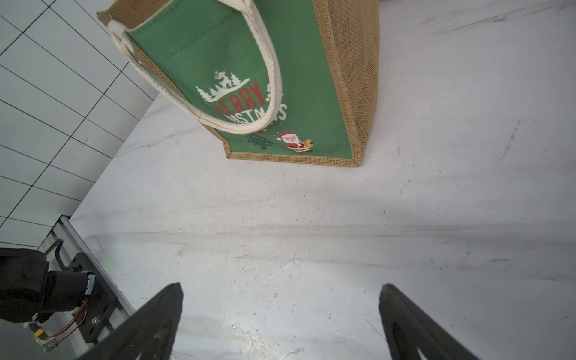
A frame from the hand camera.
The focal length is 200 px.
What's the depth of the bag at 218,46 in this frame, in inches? 7.6 in
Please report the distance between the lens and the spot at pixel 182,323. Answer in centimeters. 29.7 cm
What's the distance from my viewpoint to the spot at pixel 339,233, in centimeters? 26.6 cm
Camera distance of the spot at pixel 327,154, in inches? 12.0 in
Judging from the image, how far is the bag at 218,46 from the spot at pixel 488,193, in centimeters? 32.0 cm
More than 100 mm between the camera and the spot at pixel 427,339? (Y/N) N
